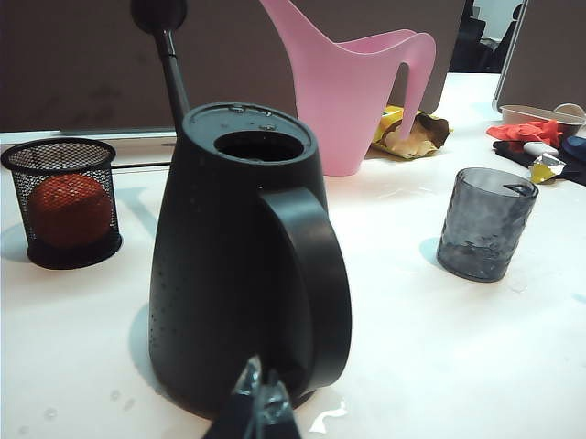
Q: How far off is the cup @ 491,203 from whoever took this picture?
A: 39.1 centimeters.
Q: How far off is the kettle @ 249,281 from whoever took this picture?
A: 22.4 centimeters.
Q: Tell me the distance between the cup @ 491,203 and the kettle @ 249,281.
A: 27.0 centimeters.
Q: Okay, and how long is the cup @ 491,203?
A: 12.0 centimeters.
